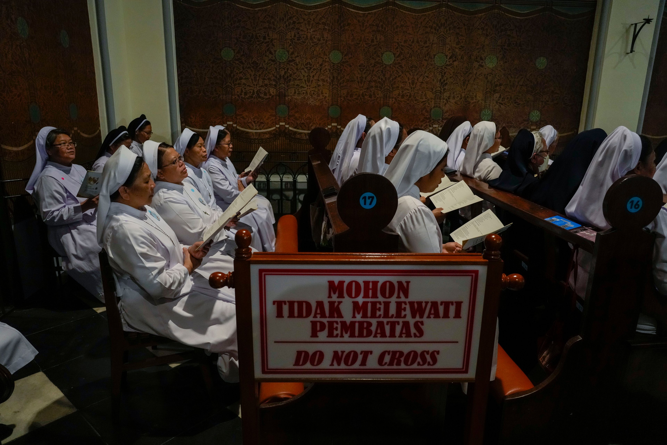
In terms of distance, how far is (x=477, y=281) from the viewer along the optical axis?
1362 millimetres

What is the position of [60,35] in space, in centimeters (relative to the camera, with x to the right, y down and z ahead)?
(-274, -188, 439)

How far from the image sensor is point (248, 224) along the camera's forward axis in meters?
4.25

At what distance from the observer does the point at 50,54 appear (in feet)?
13.8

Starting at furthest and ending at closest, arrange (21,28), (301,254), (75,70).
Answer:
(75,70), (21,28), (301,254)

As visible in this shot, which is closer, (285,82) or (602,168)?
(602,168)

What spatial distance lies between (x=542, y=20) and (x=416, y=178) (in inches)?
247

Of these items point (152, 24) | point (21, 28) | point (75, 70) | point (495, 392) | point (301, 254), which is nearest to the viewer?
point (301, 254)

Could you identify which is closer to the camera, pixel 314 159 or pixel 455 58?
pixel 314 159

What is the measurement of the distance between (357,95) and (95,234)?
15.2ft

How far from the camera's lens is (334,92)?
6.98m

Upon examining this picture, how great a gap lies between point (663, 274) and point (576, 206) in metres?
0.71

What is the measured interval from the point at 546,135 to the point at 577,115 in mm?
1783

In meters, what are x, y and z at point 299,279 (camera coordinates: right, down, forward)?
(-0.11, 0.17, 1.34)

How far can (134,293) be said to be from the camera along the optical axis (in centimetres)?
222

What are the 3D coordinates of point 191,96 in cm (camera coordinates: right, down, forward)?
(-219, -195, 674)

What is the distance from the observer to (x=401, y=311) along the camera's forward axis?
54.2 inches

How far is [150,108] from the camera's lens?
6387 mm

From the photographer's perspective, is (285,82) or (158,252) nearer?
(158,252)

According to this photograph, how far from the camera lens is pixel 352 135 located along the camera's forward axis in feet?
15.3

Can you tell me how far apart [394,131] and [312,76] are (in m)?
3.99

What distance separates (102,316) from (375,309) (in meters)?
2.96

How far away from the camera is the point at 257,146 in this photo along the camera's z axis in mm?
6984
